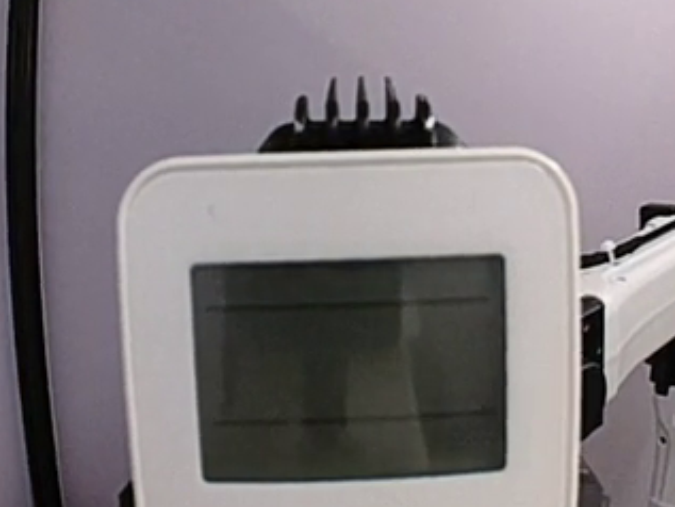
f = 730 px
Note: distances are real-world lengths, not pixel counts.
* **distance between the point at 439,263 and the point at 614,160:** 65.2 centimetres
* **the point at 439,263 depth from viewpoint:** 8.6 centimetres
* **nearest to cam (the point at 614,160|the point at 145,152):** the point at 614,160
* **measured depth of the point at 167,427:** 8.8 centimetres
